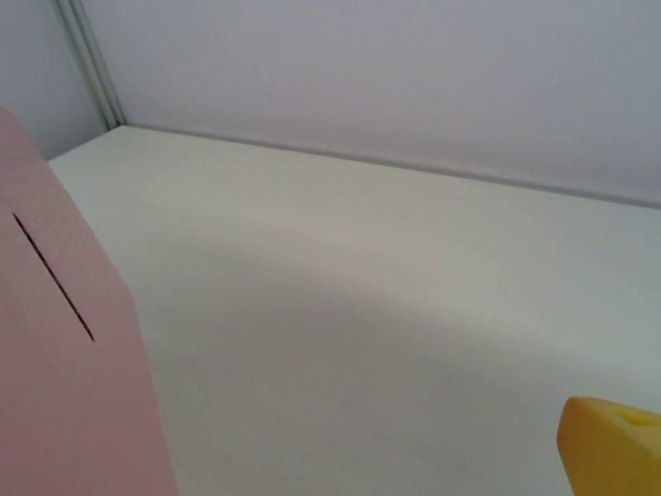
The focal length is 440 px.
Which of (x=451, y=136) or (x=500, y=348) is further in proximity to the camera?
(x=451, y=136)

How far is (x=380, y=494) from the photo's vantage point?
0.27 m

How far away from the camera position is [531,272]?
0.41 metres

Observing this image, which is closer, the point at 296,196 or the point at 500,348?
the point at 500,348

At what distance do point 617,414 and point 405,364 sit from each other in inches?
10.63

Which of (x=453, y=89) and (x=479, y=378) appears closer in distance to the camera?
(x=479, y=378)

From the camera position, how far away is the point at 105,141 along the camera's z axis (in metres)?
0.76

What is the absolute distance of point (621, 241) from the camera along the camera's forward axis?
1.429 feet

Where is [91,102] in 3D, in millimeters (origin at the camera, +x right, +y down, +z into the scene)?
(-462, -281, 850)

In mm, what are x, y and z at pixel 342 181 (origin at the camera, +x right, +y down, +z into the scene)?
(16, -86, 575)

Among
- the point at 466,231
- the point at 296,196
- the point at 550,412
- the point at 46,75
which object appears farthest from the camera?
the point at 46,75

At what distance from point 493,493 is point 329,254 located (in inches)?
10.37

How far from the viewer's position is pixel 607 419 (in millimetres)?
78

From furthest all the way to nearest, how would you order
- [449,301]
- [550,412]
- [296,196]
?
1. [296,196]
2. [449,301]
3. [550,412]

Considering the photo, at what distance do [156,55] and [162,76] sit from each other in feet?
0.12

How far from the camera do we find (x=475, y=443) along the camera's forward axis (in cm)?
28.8

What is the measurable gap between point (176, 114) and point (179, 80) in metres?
0.07

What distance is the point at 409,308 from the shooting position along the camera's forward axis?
0.39m

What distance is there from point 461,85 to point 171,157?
1.434 ft

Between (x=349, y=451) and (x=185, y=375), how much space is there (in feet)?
0.49

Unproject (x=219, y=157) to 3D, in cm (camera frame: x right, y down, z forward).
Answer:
(-16.7, -13.7, 66.5)

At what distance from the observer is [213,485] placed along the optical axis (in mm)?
284

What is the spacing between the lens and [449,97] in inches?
22.46
